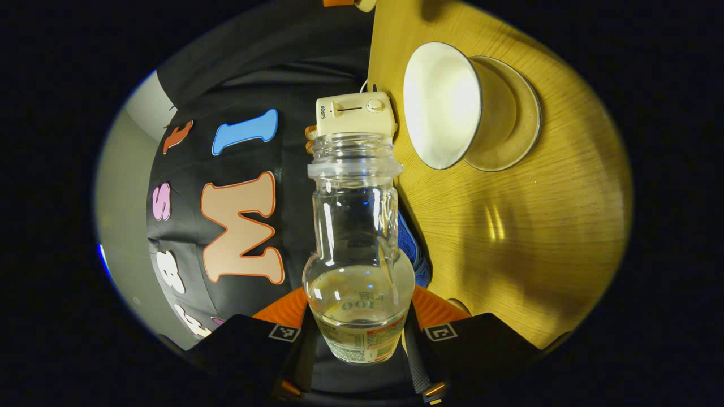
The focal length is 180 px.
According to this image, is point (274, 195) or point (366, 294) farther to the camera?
point (274, 195)

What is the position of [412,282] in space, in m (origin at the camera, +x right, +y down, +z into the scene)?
(0.029, 0.048, 0.092)

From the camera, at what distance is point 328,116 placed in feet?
0.923

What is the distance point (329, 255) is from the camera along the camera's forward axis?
86mm

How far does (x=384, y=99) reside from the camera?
28.4cm

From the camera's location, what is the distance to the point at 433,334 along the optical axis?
0.202ft

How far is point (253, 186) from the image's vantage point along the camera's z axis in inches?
17.98

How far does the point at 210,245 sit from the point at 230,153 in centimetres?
34.7

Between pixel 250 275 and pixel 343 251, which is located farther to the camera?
pixel 250 275

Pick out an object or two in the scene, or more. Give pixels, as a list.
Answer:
- clear glass water bottle [355, 225]
- open teacup [442, 105]

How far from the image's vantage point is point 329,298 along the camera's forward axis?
0.081m

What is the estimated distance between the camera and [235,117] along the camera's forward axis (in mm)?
480

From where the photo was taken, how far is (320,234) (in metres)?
0.087

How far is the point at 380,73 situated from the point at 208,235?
721mm

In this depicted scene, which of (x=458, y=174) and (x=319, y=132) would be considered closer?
(x=458, y=174)

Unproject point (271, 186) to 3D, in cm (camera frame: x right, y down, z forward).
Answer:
(-25.3, -7.0, 46.2)

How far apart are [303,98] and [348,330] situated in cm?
67.1

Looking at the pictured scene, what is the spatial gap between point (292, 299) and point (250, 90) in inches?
32.90
